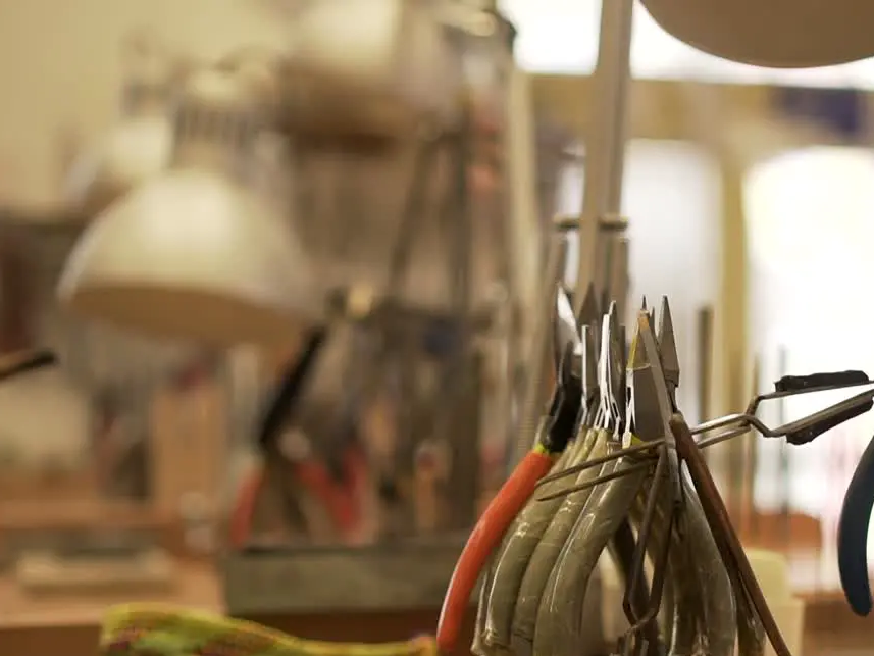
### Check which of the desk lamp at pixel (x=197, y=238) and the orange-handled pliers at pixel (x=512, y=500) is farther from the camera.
the desk lamp

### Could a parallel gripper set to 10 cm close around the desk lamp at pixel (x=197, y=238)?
no

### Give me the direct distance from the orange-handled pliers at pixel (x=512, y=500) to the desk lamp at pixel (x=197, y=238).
about 644 mm

